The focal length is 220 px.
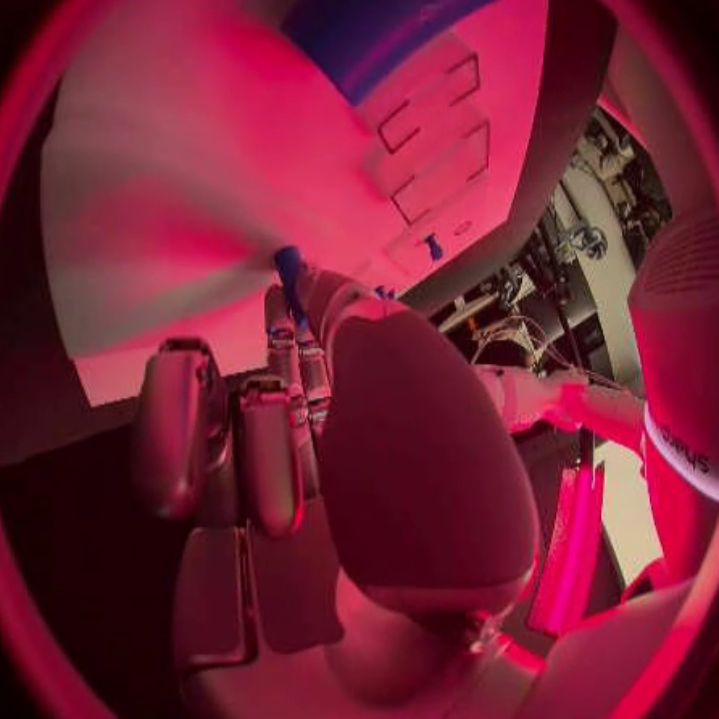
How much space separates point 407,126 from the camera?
0.263 feet

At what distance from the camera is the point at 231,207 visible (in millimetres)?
86

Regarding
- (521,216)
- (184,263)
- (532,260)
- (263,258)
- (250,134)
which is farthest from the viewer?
(532,260)

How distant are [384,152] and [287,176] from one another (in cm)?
5.4

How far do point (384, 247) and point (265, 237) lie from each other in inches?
4.42

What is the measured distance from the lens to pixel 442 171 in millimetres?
113

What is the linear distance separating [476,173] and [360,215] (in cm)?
8.8

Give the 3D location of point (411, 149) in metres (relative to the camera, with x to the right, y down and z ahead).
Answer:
(0.028, -0.089, 0.093)

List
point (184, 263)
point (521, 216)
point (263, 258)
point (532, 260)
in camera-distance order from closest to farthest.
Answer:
point (184, 263)
point (263, 258)
point (521, 216)
point (532, 260)

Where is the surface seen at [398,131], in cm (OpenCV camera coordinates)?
(1.9, -8.8, 8.2)

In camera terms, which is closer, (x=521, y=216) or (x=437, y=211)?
(x=437, y=211)

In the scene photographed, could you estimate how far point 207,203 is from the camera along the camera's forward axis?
0.08 meters

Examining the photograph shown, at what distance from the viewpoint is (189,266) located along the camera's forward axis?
0.314ft

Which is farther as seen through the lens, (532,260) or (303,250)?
(532,260)

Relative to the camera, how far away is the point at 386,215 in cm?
15.2

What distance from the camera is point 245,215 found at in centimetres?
9.5

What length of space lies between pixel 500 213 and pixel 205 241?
32.6 centimetres

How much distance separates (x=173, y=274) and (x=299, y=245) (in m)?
0.08

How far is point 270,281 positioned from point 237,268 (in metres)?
0.03

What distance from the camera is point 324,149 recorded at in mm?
87

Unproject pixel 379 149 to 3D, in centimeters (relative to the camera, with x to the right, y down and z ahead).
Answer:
(1.1, -9.2, 9.8)

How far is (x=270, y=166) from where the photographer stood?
81mm

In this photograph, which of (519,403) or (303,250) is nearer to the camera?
(303,250)
